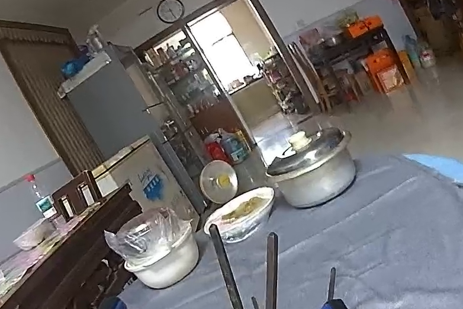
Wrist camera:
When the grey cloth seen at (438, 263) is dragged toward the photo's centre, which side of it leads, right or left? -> Left
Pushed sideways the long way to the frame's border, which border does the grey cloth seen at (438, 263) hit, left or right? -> Left
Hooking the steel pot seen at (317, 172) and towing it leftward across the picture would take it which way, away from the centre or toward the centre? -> Toward the centre
